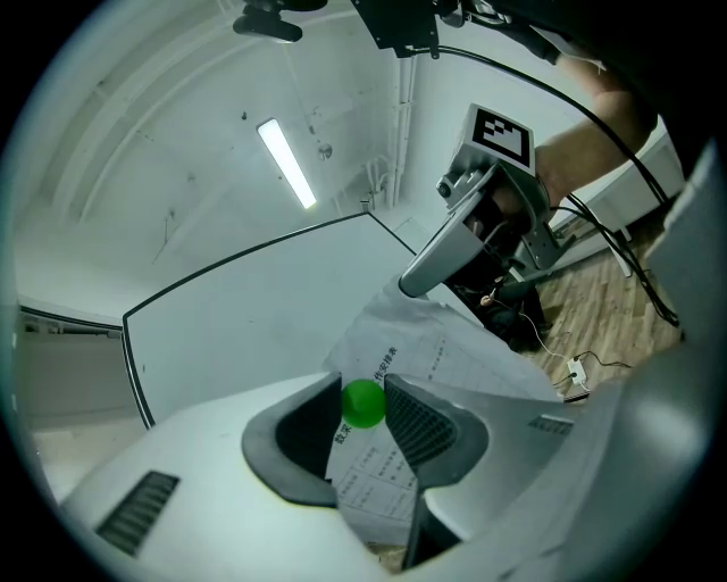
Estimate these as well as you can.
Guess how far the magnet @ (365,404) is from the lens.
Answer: About 4.1 inches.
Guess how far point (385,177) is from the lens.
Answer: About 113.4 inches.
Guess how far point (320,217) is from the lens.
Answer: About 125.1 inches.
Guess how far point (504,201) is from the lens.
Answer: About 4.0 inches.
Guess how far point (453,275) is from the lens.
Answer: About 6.2 inches.
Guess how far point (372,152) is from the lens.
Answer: About 101.1 inches.
